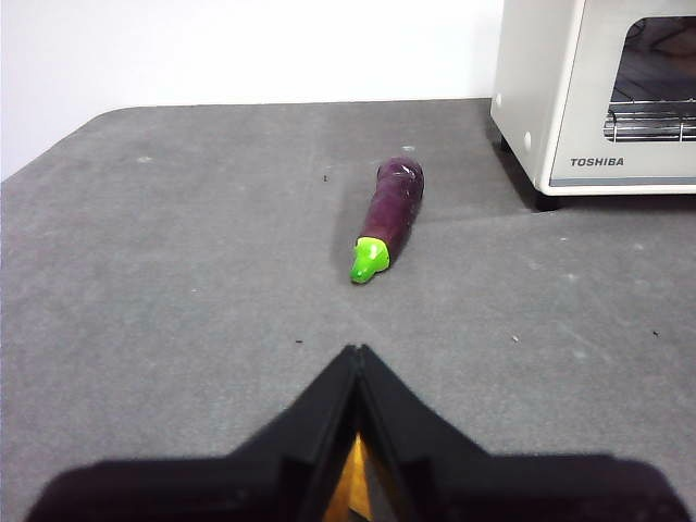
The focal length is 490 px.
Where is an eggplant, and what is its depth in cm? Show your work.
Location: (389, 215)
Endpoints: (365, 215), (410, 229)
Size in pixels = √((410 - 365)² + (229 - 215)²) = 47 px
Actual size ≈ 3.8 cm
Depth = focal length · actual size / size in pixels = 490 · 3.8 / 47 = 39.6 cm
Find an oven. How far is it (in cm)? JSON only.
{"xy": [593, 94], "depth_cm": 36.3}
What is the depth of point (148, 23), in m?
0.694
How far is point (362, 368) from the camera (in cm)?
11.3
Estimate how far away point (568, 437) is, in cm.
24.5
